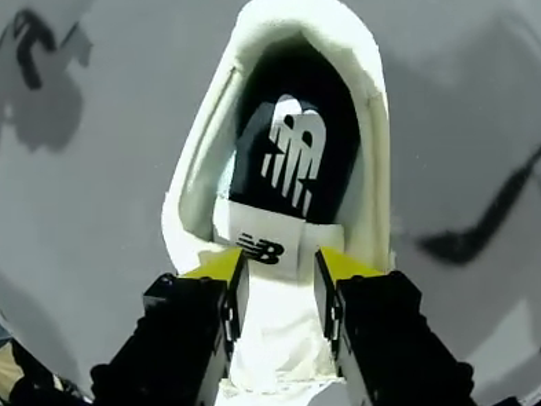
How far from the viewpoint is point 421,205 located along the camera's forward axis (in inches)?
7.29

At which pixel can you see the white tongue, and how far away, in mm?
(278, 251), 129 mm

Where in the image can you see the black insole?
(289, 145)

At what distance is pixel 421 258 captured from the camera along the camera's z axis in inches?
7.57

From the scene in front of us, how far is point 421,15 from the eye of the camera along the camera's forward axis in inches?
6.19

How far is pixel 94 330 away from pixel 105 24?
304mm

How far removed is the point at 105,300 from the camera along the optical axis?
24.0 cm

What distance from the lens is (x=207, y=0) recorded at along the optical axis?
0.17m

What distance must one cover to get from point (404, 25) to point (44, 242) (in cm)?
38.5

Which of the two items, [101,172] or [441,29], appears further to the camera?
[101,172]

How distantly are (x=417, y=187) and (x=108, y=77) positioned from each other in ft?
0.83

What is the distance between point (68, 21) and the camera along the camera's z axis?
192 mm

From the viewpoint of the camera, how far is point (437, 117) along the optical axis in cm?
17.2

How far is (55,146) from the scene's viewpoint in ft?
0.71

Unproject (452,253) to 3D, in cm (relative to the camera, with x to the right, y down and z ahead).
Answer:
(13.5, 4.5, 18.9)

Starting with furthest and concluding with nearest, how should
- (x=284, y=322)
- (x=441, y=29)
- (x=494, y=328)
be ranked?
1. (x=494, y=328)
2. (x=441, y=29)
3. (x=284, y=322)

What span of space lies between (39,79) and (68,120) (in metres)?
0.07

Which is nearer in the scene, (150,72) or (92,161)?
(150,72)

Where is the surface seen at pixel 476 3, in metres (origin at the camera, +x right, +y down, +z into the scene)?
(0.166, -0.147, 0.146)
